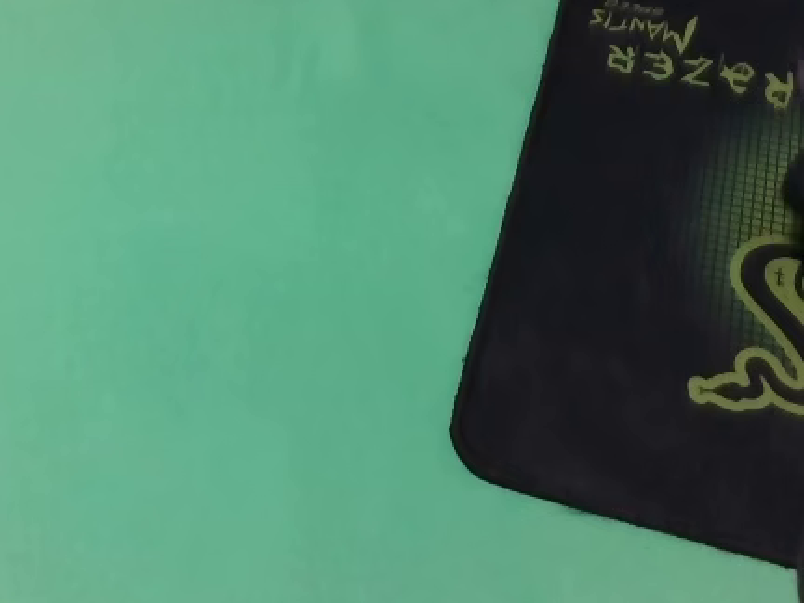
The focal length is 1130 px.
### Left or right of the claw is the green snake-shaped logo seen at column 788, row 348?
I'm going with right.

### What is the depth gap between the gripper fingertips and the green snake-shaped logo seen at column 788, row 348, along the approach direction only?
The green snake-shaped logo seen at column 788, row 348 is 238 millimetres ahead.

